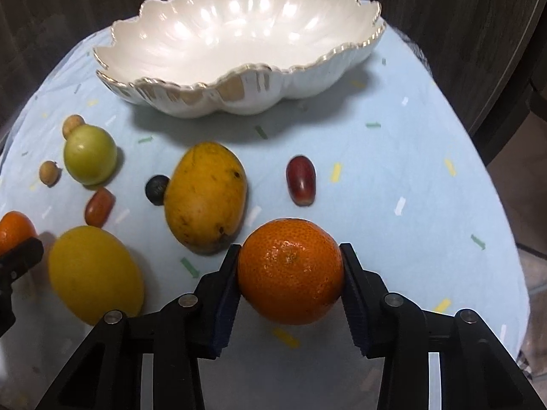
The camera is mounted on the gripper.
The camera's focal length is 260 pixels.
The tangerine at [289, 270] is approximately 4.1 centimeters in width.
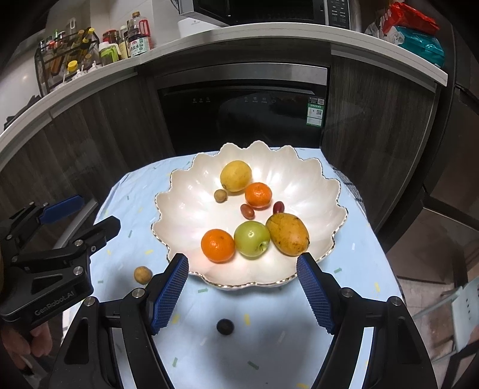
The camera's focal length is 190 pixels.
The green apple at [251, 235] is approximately 4.7 centimeters in width.
